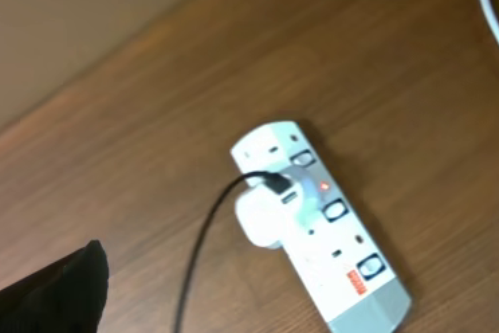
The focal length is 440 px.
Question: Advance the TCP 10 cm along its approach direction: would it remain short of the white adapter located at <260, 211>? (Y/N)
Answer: Y

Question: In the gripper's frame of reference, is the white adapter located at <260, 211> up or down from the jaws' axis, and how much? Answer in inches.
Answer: Move the gripper 6 in down.

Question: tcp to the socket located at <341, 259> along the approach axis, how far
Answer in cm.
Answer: 20 cm along the approach axis.

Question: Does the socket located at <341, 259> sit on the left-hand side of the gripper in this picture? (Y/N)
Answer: N

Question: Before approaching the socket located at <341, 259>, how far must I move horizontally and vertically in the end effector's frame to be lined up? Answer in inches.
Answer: Go 1 in to the right and 7 in down.

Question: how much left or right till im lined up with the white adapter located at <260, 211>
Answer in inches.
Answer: About 2 in to the left, I think.

